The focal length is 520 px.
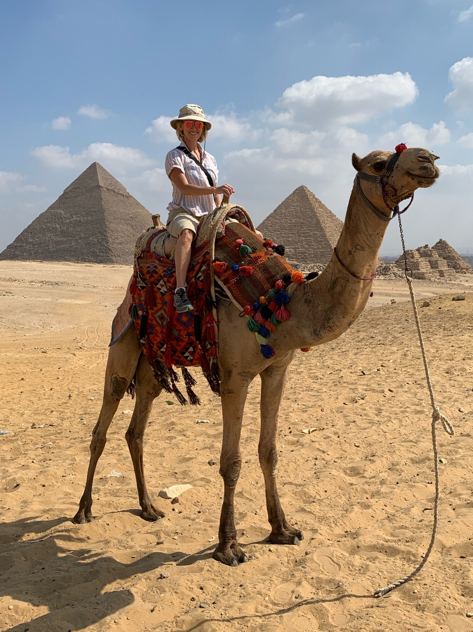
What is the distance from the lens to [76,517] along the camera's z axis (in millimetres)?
4141

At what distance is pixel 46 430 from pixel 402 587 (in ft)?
16.1

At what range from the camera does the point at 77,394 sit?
814 cm

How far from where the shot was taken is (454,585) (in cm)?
282

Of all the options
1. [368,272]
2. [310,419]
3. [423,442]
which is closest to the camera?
[368,272]

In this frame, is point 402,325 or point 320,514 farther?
point 402,325

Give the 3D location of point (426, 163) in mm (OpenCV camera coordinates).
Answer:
(905, -724, 2459)

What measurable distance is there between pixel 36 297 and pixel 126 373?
69.6 feet

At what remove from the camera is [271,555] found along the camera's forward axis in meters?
3.42

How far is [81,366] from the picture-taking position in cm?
1014

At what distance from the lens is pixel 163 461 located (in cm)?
537

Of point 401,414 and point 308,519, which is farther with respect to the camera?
point 401,414

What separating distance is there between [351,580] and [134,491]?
2.36m

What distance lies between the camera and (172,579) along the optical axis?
3160mm

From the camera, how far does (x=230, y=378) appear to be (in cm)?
328

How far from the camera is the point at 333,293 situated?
2.89m

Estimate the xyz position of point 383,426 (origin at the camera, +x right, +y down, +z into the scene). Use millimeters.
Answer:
(1621, 1212, 5707)

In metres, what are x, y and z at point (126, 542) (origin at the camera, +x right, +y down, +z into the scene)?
(-0.80, 1.66, 3.79)

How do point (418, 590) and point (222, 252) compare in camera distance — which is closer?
point (418, 590)

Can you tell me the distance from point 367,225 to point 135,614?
2454mm

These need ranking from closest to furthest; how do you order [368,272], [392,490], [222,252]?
[368,272] < [222,252] < [392,490]

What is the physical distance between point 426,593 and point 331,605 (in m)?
0.51

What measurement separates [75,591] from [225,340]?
1748 millimetres
